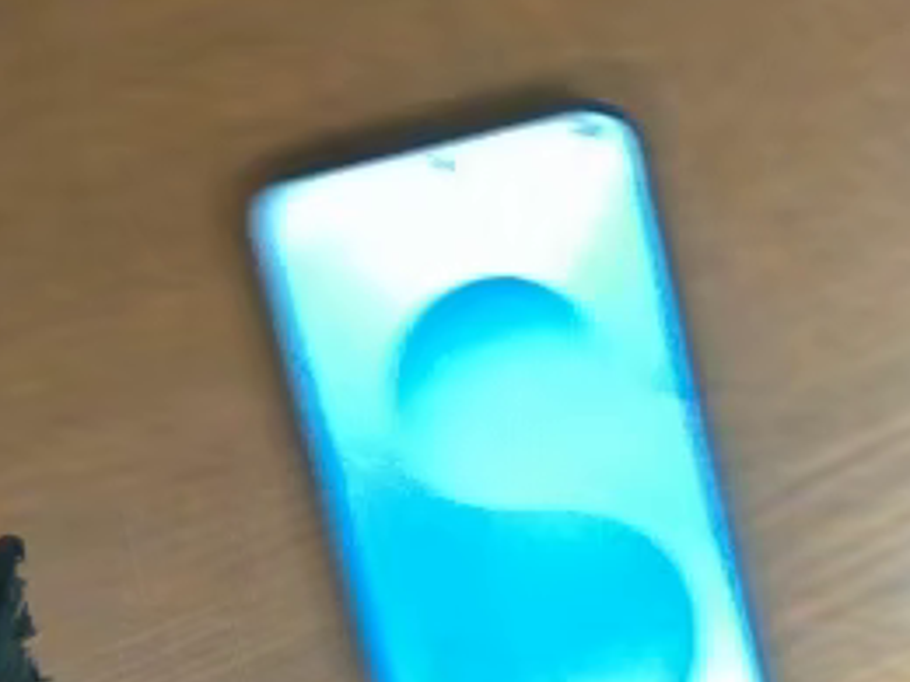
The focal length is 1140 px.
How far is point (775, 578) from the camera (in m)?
0.24
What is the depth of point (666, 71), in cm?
23.5
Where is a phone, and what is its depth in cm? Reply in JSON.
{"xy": [463, 260], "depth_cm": 22.1}
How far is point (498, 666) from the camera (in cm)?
22.6
